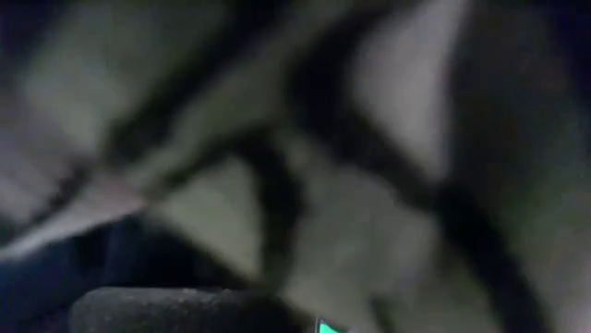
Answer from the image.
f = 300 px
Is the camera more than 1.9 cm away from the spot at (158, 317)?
yes

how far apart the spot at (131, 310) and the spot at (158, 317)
approximately 0.4 cm

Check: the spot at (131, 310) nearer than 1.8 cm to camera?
no

